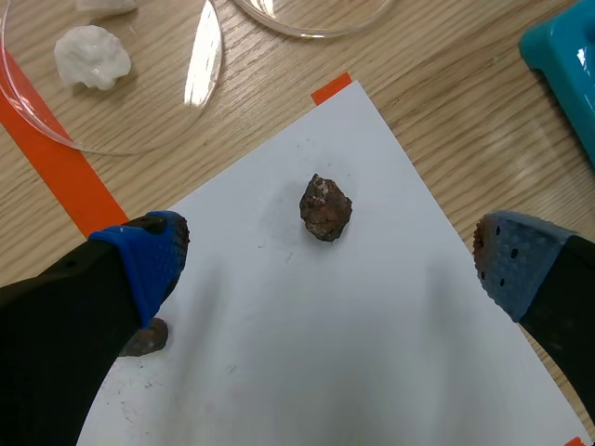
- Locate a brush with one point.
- I don't see a brush.
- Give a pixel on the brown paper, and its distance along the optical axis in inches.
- I'd need a view that shows the brown paper, and this one doesn't.
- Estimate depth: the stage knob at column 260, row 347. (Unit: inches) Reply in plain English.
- The camera can't see the stage knob from here.
- Can you see a white paper? Write 1 for yes and 0 for no.
- 1
- Point to a brown stone.
- column 324, row 207
